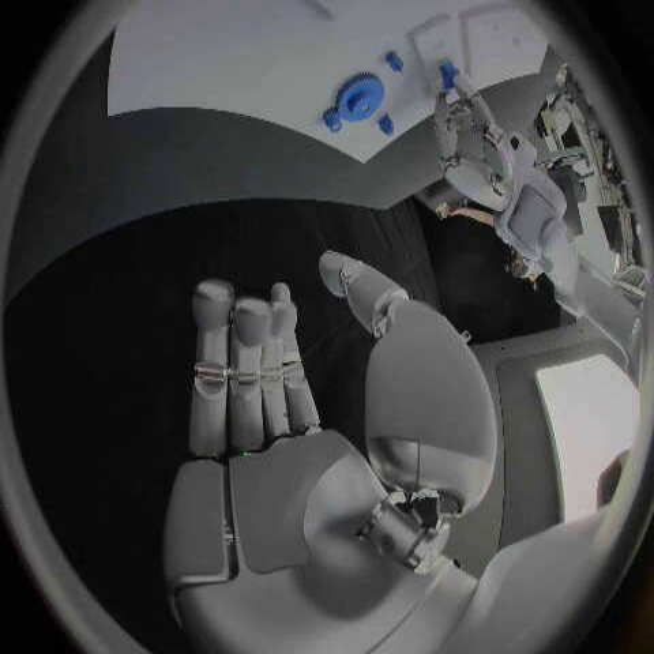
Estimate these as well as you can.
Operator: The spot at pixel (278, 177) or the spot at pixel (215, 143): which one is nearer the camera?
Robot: spot at pixel (215, 143)
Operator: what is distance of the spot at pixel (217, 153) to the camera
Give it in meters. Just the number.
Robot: 0.160
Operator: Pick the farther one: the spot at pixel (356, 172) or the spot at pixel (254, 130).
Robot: spot at pixel (356, 172)
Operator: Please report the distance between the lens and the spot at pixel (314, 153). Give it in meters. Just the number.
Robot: 0.246
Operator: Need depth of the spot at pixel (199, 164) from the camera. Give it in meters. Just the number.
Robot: 0.159
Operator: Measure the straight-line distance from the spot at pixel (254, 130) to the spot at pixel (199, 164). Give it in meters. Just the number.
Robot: 0.074
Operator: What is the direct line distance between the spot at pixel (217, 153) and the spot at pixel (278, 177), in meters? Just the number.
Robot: 0.128
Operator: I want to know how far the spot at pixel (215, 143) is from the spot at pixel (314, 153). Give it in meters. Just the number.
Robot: 0.157
